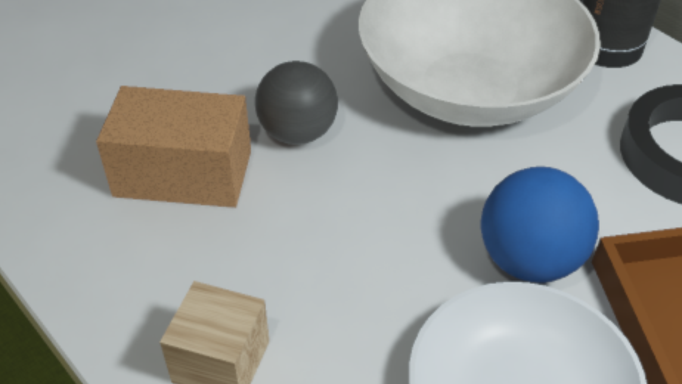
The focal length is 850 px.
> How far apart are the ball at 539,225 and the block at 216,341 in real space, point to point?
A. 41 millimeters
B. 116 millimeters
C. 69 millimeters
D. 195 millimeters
D
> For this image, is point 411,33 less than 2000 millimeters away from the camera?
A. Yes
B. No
A
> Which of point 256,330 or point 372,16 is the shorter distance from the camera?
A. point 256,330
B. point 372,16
A
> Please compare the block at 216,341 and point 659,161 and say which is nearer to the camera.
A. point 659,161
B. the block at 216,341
B
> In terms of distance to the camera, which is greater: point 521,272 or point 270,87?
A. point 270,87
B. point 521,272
A
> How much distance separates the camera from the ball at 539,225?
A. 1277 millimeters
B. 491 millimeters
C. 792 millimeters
B
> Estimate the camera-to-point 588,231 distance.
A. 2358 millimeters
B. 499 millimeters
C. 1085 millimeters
B
